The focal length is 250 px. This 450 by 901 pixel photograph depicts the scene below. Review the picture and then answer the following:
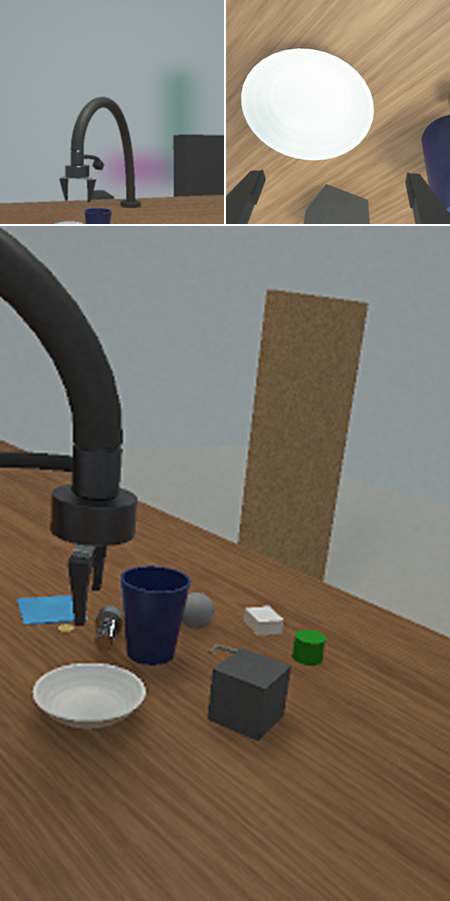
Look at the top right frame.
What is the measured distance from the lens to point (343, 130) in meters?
0.22

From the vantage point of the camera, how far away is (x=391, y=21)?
0.18 m

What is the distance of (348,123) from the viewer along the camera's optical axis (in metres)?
0.21

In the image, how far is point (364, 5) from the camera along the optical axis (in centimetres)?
17.2

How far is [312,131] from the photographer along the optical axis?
0.23m

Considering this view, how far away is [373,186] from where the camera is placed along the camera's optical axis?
0.27 m

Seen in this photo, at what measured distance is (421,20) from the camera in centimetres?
17.5

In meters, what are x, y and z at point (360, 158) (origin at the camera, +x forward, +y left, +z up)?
(0.251, -0.022, -0.047)

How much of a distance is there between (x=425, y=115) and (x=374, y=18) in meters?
0.10

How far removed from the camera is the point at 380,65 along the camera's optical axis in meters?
0.20

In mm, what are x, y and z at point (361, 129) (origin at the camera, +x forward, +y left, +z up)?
(204, -19, -14)

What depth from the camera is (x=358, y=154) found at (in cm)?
24.8

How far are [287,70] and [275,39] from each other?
24 mm

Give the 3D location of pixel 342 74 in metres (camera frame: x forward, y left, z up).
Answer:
(0.190, -0.003, 0.029)
